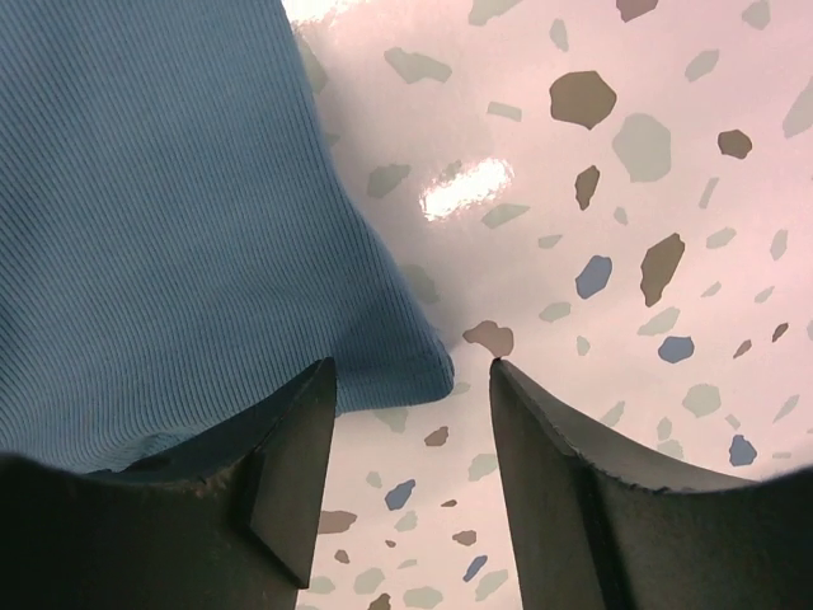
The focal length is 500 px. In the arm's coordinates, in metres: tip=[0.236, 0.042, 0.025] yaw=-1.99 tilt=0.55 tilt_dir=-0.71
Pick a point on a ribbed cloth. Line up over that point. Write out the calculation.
Ribbed cloth: at (191, 257)
Going straight down, the gripper lands at: (407, 359)
Gap right in the image ≈ -0.061 m
Gap up in the image ≈ 0.034 m
Image right, in the arm's axes = (cos(yaw), sin(yaw)) = (cos(-1.99), sin(-1.99)) = (-0.407, -0.913)
Image up, in the arm's axes = (-sin(yaw), cos(yaw)) = (0.913, -0.407)
Move = gap right × image right + gap up × image up = -0.061 × (-0.407, -0.913) + 0.034 × (0.913, -0.407) = (0.056, 0.042) m
Target = tip + move = (0.236, 0.042) + (0.056, 0.042) = (0.292, 0.084) m
Distance to move = √(0.056² + 0.042²) = 0.070 m
Lined up to begin with (within 0.02 m)? 0.070 ≥ 0.02, so no
